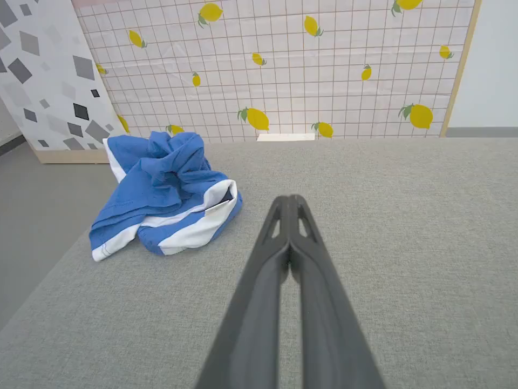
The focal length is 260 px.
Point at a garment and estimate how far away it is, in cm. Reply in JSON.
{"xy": [167, 197], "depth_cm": 31.5}
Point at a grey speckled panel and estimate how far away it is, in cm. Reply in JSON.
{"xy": [31, 69], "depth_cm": 97.7}
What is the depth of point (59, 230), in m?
0.902
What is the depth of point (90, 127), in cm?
110.4
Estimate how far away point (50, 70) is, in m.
0.972
